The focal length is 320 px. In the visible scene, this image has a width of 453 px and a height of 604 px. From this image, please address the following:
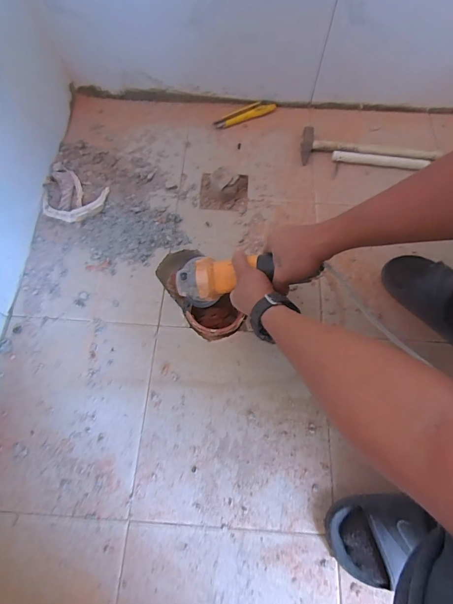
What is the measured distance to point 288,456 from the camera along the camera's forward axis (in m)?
0.51

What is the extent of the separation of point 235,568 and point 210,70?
99.8cm

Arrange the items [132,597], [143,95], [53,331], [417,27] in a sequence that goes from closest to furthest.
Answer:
[132,597] < [53,331] < [417,27] < [143,95]

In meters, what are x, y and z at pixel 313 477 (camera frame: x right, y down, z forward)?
(0.134, 0.271, 0.499)

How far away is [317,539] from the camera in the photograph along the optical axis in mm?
467

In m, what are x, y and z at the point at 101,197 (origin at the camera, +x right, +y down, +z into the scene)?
(-0.269, -0.224, 0.692)

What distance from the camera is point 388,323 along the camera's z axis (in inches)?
23.66

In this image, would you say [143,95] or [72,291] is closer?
[72,291]

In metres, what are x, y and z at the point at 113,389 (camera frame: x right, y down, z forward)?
(-0.192, 0.148, 0.547)

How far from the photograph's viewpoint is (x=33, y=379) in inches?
21.62

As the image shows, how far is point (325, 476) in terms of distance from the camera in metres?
0.50

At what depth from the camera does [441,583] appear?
0.18 metres

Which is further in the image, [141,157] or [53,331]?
[141,157]

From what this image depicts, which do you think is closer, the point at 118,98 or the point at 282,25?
the point at 282,25

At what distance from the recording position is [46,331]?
1.934 feet

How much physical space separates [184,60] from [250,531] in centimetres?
97.3

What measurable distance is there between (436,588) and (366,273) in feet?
1.76

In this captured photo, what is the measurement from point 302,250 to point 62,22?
759 millimetres

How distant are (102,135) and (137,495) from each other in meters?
0.80

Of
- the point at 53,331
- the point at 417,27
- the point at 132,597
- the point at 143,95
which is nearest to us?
the point at 132,597

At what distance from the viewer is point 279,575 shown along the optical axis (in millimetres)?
450

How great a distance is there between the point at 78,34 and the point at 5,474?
895mm

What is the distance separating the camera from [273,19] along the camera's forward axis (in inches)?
26.85
